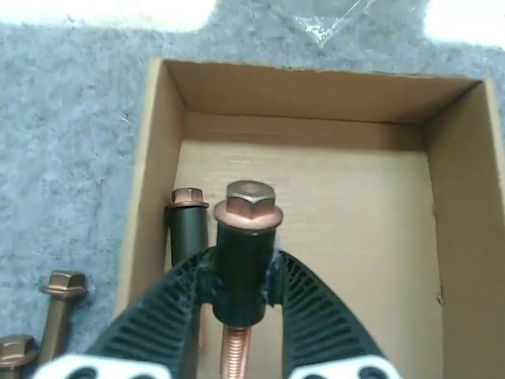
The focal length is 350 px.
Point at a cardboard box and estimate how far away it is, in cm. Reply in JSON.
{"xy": [383, 165], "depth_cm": 19.8}
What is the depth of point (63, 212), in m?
0.183
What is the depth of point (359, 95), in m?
0.176
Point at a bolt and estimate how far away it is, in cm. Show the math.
Location: (65, 287)
Edges: (61, 352), (63, 270)
Size in pixels = √((63 - 61)² + (352 - 270)²) = 82 px
Actual size ≈ 3.8 cm
Depth = focal length · actual size / size in pixels = 350 · 3.8 / 82 = 16.2 cm
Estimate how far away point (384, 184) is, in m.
0.196
